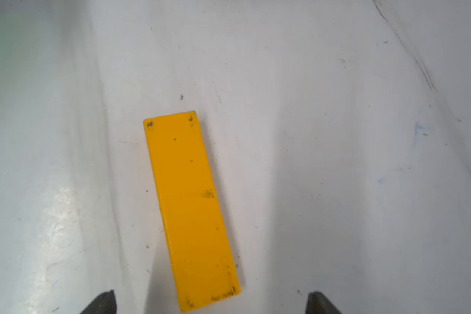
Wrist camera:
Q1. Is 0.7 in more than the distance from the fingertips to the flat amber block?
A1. no

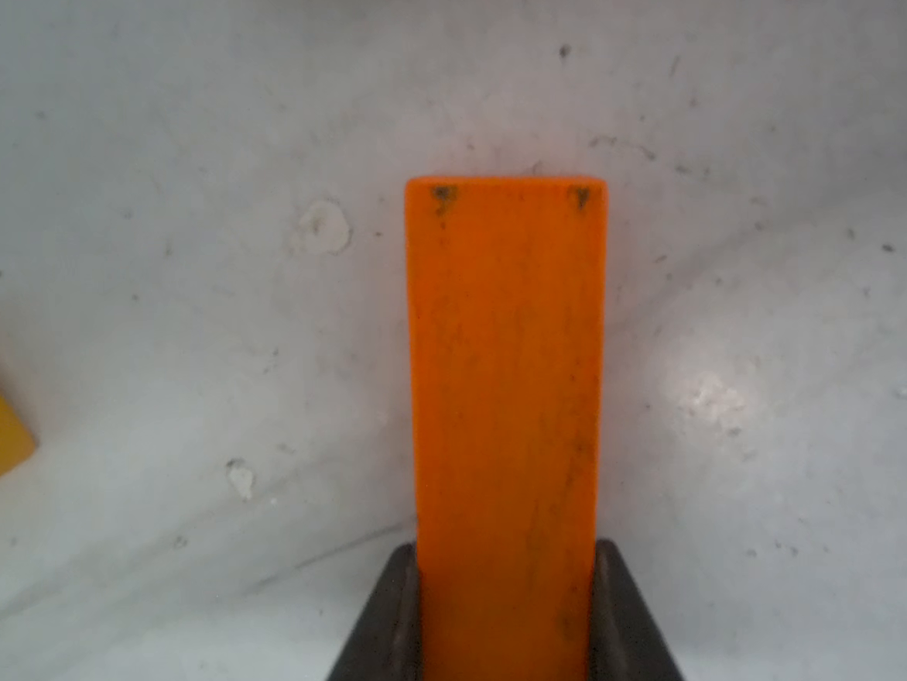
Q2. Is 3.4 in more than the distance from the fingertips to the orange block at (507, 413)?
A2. yes

